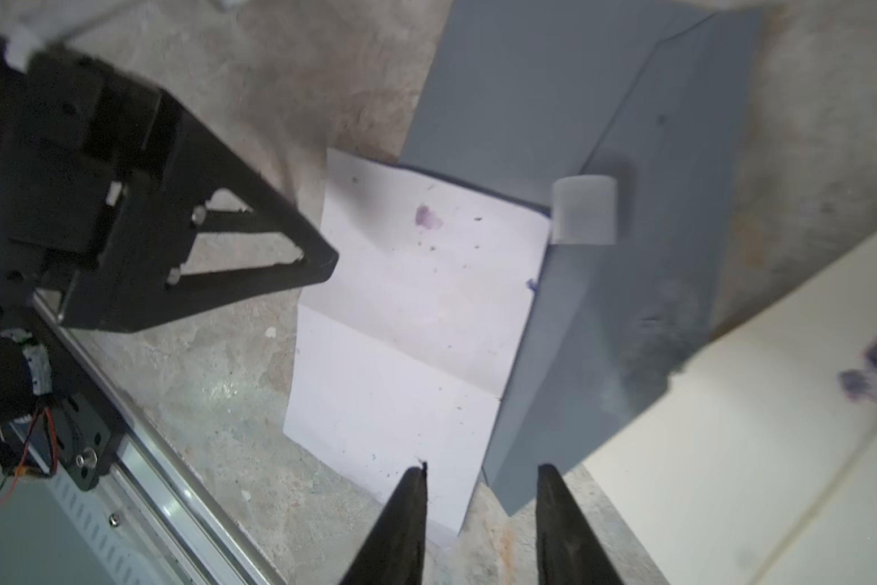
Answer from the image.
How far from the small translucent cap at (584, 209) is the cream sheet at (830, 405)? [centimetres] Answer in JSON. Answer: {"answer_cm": 11.7}
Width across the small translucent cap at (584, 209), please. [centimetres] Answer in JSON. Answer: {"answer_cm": 2.8}
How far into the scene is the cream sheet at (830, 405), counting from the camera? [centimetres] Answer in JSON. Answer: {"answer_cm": 14.5}
